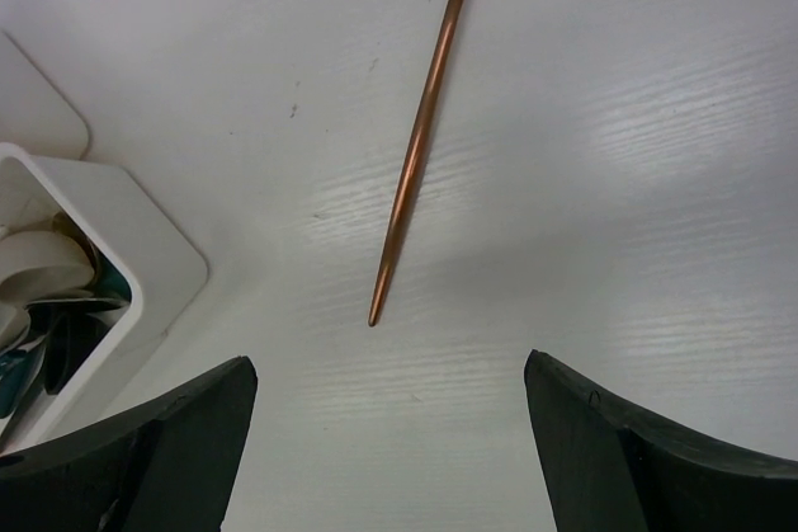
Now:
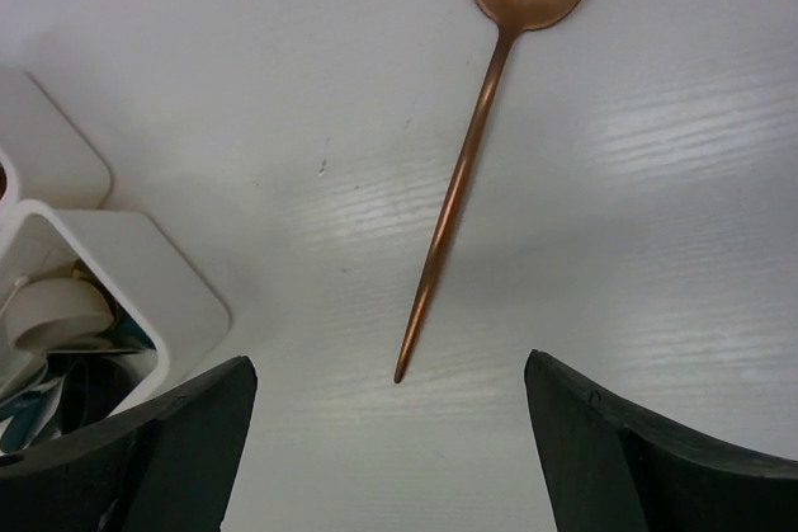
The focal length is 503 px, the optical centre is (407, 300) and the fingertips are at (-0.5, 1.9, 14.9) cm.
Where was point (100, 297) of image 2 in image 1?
[81, 252]
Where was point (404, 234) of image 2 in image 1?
[373, 175]
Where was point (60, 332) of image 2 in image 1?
[42, 287]
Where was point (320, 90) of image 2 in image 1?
[288, 35]
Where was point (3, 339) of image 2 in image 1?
out of view
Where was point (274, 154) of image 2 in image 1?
[246, 102]
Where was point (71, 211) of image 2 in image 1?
[50, 158]
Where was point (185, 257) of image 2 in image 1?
[164, 211]
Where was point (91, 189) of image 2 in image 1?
[70, 143]
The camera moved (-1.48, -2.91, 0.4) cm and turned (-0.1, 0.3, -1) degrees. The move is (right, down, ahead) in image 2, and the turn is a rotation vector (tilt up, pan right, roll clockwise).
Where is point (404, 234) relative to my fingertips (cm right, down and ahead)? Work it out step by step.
In image 1: (373, 175)
Lens distortion: small
With the camera's turn undone = (373, 175) rotated by (0.1, -0.3, 1) degrees = (373, 173)
Disparity in y = 173 - 234 = -61 px
Pixels from centre = 173 - 300 = -127 px
Depth = (focal length * move down - pixels from centre * move ahead) / disparity = (503 * (-2.91) - (-127) * 0.4) / (-61) = (-1463.73 - (-50.8)) / (-61) = -1412.93 / (-61) = 23.2 cm
Right of the camera = (x - centre x) * depth / focal length = (404 - 407) * 23.2 / 503 = -0.1 cm
Down from the camera = (y - centre y) * depth / focal length = (234 - 300) * 23.2 / 503 = -3.0 cm
Offset = (right, down, depth) - fingertips = (-0.1, -3.0, 23.2) - (-0.5, 1.9, 14.9) = (0.4, -4.9, 8.3) cm
Between the fingers? no
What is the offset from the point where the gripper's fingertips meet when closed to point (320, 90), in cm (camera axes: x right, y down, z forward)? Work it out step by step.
In image 1: (288, 35)
Lens distortion: small
With the camera's turn undone = (288, 35) rotated by (0.1, -0.3, 1) degrees = (290, 31)
Disparity in y = 31 - 90 = -59 px
Pixels from centre = 31 - 300 = -269 px
Depth = (focal length * move down - pixels from centre * move ahead) / disparity = (503 * (-2.91) - (-269) * 0.4) / (-59) = (-1463.73 - (-107.6)) / (-59) = -1356.13 / (-59) = 23.0 cm
Right of the camera = (x - centre x) * depth / focal length = (320 - 407) * 23.0 / 503 = -4.0 cm
Down from the camera = (y - centre y) * depth / focal length = (90 - 300) * 23.0 / 503 = -9.6 cm
Offset = (right, down, depth) - fingertips = (-4.0, -9.6, 23.0) - (-0.5, 1.9, 14.9) = (-3.5, -11.5, 8.1) cm
Between the fingers? no
